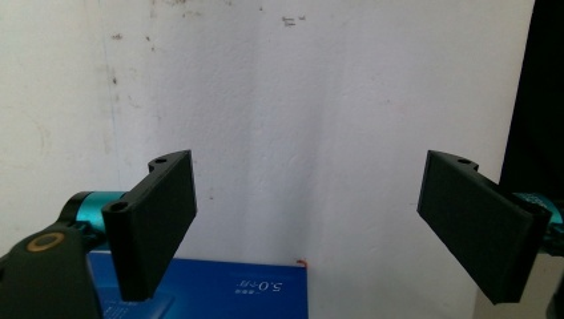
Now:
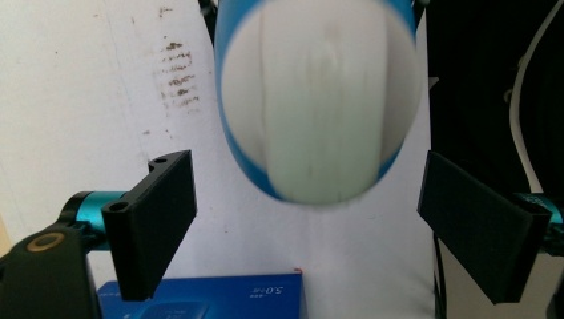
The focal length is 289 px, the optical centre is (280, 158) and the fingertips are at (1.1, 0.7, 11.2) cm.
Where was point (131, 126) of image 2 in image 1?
[94, 23]
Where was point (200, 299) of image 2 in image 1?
[165, 289]
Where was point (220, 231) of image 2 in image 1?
[204, 198]
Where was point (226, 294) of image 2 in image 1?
[203, 285]
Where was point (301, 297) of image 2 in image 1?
[304, 298]
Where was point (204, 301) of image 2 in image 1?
[170, 291]
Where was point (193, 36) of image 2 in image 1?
out of view
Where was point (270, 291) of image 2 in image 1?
[265, 287]
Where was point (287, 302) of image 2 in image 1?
[286, 302]
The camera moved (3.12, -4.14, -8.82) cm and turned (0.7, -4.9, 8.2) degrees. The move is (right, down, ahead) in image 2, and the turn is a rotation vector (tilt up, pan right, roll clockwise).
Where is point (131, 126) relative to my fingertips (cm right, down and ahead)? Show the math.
Same point in image 1: (94, 23)
Lens distortion: small
Without the rotation = (94, 23) rotated by (-0.7, 4.9, -8.2) degrees = (112, 59)
Shift in y = 59 - 126 = -67 px
Pixels from centre = 59 - 158 = -99 px
Depth = (focal length * move down - pixels from centre * move ahead) / shift = (289 * (-4.14) - (-99) * (-8.82)) / (-67) = (-1196.46 - 873.18) / (-67) = -2069.64 / (-67) = 30.9 cm
Right of the camera: about -16.1 cm
Down from the camera: about -3.4 cm
From the fingertips = (right, down, depth) - fingertips = (-16.1, -3.4, 30.9) - (1.1, 0.7, 11.2) = (-17.2, -4.1, 19.7) cm
Between the fingers? no
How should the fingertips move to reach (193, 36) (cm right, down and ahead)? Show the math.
Same point in image 1: out of view, so can't triangulate
Estimated depth: about 28.0 cm
Right of the camera: about -8.5 cm
Down from the camera: about -12.0 cm
From the fingertips = (right, down, depth) - fingertips = (-8.5, -12.0, 28.0) - (1.1, 0.7, 11.2) = (-9.6, -12.7, 16.8) cm
Between the fingers? no
